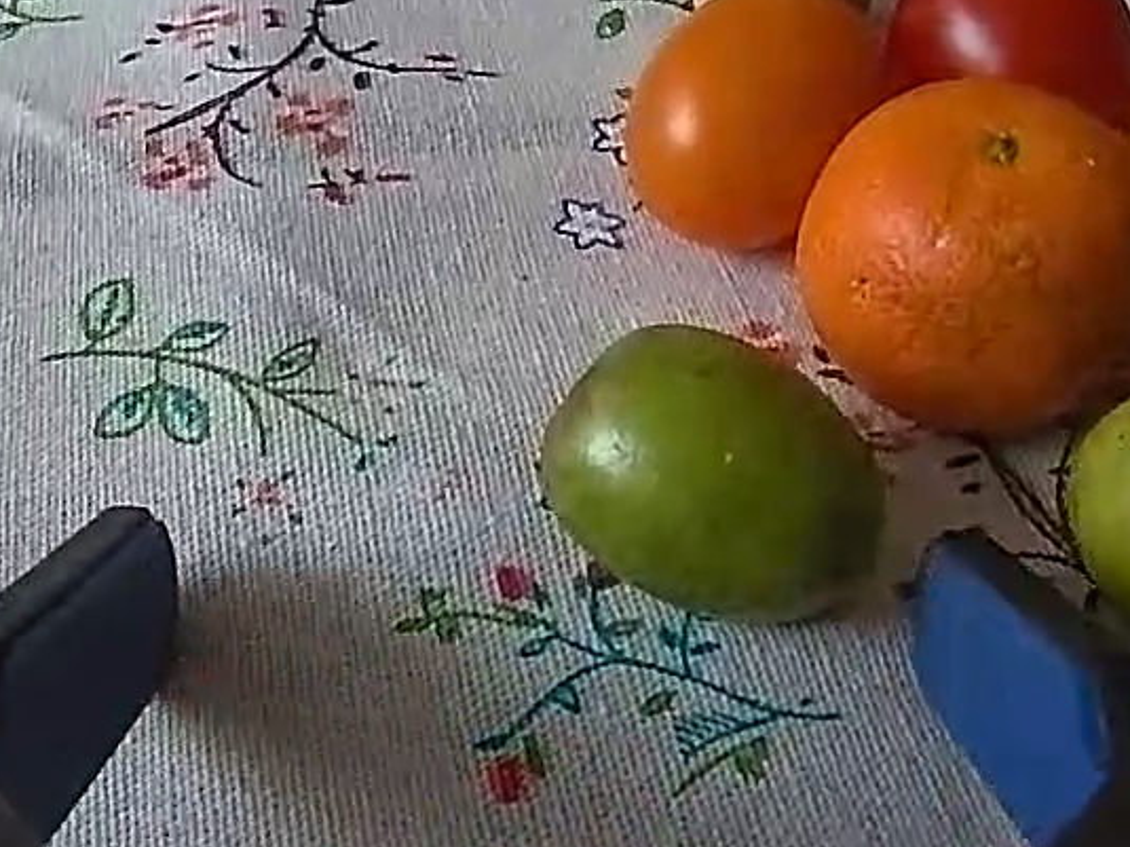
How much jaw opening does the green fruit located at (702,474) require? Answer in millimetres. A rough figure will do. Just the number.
34
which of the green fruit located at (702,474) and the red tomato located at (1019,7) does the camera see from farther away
red tomato
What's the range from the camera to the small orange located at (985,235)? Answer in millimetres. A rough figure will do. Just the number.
158
